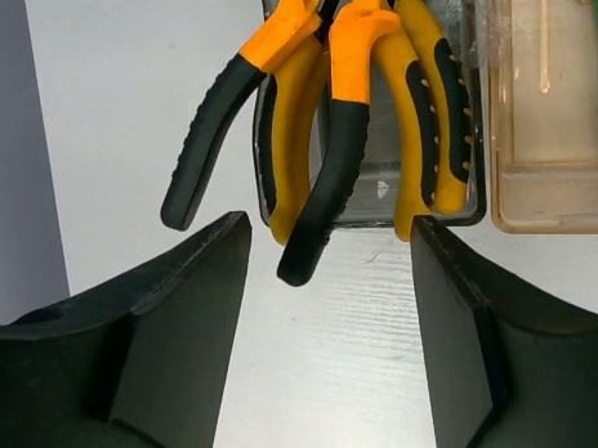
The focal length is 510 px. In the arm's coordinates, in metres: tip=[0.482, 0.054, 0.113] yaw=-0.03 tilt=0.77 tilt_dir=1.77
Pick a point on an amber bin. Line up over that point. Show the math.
Amber bin: at (584, 205)
Going straight down, the gripper lands at: (338, 214)
Offset right in the image ≈ 0.080 m
Offset up in the image ≈ 0.001 m
Image right, in the arm's axes = (cos(yaw), sin(yaw)) = (cos(-0.03), sin(-0.03)) = (1.000, -0.030)
Image up, in the arm's axes = (-sin(yaw), cos(yaw)) = (0.030, 1.000)
Move = offset right × image right + offset up × image up = 0.080 × (1.000, -0.030) + 0.001 × (0.030, 1.000) = (0.080, -0.001) m
New position = tip + move = (0.482, 0.054) + (0.080, -0.001) = (0.562, 0.053) m
Distance to move = √(0.080² + (-0.001)²) = 0.080 m
Lined up already (within 0.02 m)? 0.080 ≥ 0.02, so no
